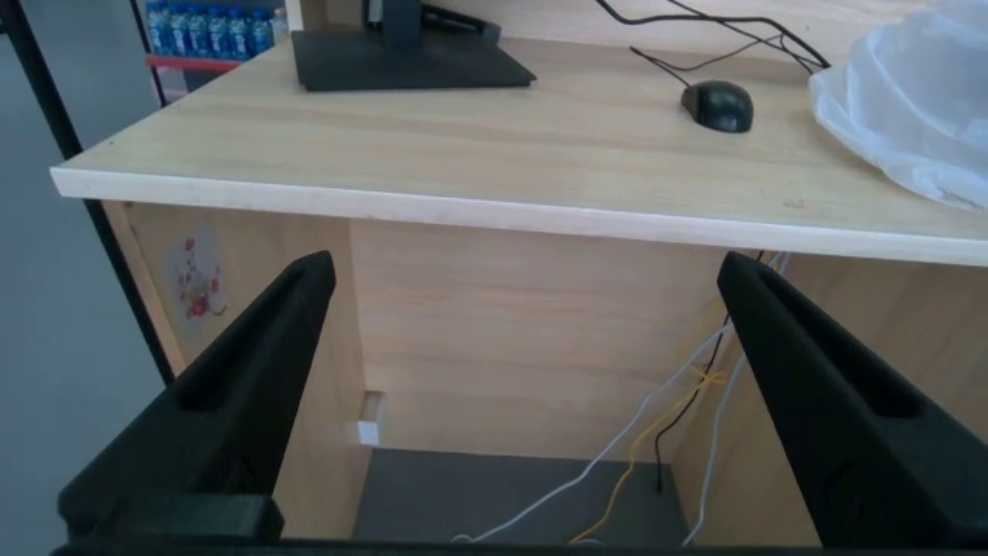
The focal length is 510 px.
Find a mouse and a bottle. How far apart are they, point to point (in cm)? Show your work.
Mouse: at (718, 105), depth ≈ 44.3 cm
Bottle: at (221, 30), depth ≈ 157.1 cm
Difference across the image ≈ 123.6 cm
Depth difference = 157.1 - 44.3 = 112.8 cm
Straight-line distance = √(difference across the image² + depth difference²) = √(123.6² + 112.8²) = 167.3 cm
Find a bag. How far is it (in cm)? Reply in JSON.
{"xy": [900, 102], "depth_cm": 37.2}
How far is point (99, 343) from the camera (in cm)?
122.9
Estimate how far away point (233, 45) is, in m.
1.603
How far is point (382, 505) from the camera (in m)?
1.111
